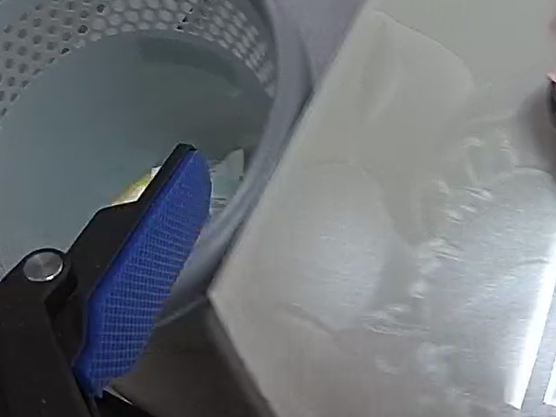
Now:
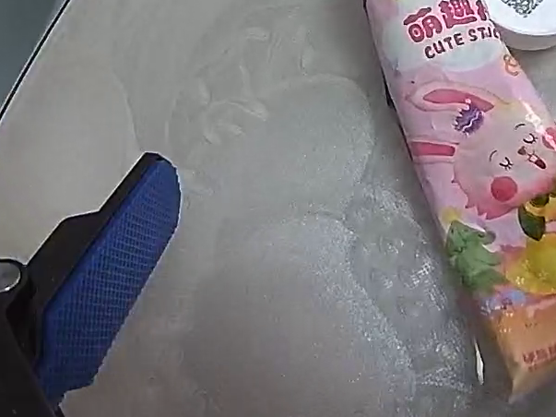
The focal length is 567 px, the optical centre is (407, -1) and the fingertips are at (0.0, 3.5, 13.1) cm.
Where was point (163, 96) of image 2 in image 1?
[411, 187]
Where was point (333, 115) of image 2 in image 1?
[537, 196]
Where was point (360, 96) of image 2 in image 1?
[552, 182]
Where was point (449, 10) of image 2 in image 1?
out of view
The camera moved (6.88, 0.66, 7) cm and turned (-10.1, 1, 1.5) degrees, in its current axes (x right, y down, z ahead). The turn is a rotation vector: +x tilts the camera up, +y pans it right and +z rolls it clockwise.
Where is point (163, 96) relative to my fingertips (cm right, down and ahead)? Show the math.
In image 1: (411, 187)
Lens distortion: too large to triangulate
Estimated depth ≈ 15.0 cm
Right of the camera ≈ -7.0 cm
Down from the camera ≈ 2.8 cm
From the fingertips = (right, down, depth) - fingertips = (-7.0, 2.8, 15.0) - (0.0, 3.5, 13.1) = (-7.0, -0.7, 1.9) cm
Between the fingers? no
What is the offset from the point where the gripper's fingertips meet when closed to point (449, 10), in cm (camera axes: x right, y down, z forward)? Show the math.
In image 1: out of view, so can't triangulate
Estimated depth ≈ 14.2 cm
Right of the camera = (x - centre x) · depth / focal length = (449 - 407) · 14.2 / 567 = 1.1 cm
Down from the camera = (y - centre y) · depth / focal length = (10 - (-1)) · 14.2 / 567 = 0.3 cm
From the fingertips = (right, down, depth) - fingertips = (1.1, 0.3, 14.2) - (0.0, 3.5, 13.1) = (1.1, -3.2, 1.1) cm
Between the fingers? no
